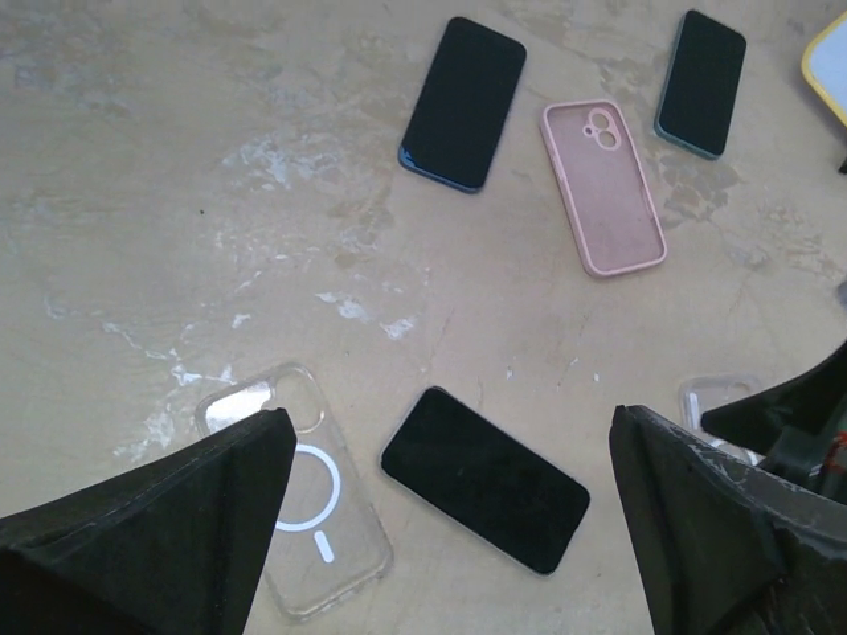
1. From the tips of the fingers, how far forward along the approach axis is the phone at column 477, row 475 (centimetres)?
10.5cm forward.
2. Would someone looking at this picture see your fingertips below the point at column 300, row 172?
Yes.
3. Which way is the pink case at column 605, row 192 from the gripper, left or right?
Right, judging by the image.
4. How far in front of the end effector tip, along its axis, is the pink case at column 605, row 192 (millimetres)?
320mm forward.
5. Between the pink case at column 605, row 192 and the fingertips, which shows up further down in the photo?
In the photo, the fingertips appear further down.
